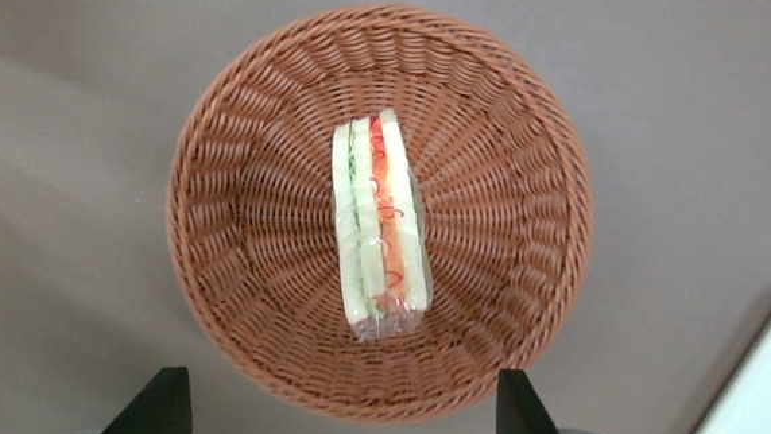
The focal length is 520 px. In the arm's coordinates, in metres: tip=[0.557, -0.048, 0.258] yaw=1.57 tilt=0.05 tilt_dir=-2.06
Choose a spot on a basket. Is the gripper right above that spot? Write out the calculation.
Basket: at (248, 283)
Spot straight below the gripper: (375, 268)
Offset right in the image ≈ -0.106 m
Offset up in the image ≈ -0.039 m
Image right, in the arm's axes = (cos(yaw), sin(yaw)) = (cos(1.57), sin(1.57)) = (0.001, 1.000)
Image up, in the arm's axes = (-sin(yaw), cos(yaw)) = (-1.000, 0.001)
Move = offset right · image right + offset up · image up = -0.106 · (0.001, 1.000) + (-0.039) · (-1.000, 0.001) = (0.039, -0.106) m
Goal = tip + move = (0.557, -0.048) + (0.039, -0.106) = (0.596, -0.154) m
Distance to move = √(0.039² + (-0.106)²) = 0.113 m
Lined up (within 0.02 m)? 0.113 ≥ 0.02, so no
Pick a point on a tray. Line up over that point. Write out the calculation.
Tray: at (768, 419)
Spot straight below the gripper: (375, 268)
Offset right in the image ≈ 0.312 m
Offset up in the image ≈ -0.160 m
Image right, in the arm's axes = (cos(yaw), sin(yaw)) = (cos(1.57), sin(1.57)) = (0.001, 1.000)
Image up, in the arm's axes = (-sin(yaw), cos(yaw)) = (-1.000, 0.001)
Move = offset right · image right + offset up · image up = 0.312 · (0.001, 1.000) + (-0.160) · (-1.000, 0.001) = (0.160, 0.312) m
Goal = tip + move = (0.557, -0.048) + (0.160, 0.312) = (0.717, 0.264) m
Distance to move = √(0.160² + 0.312²) = 0.351 m
Lined up before moving (within 0.02 m)? 0.351 ≥ 0.02, so no
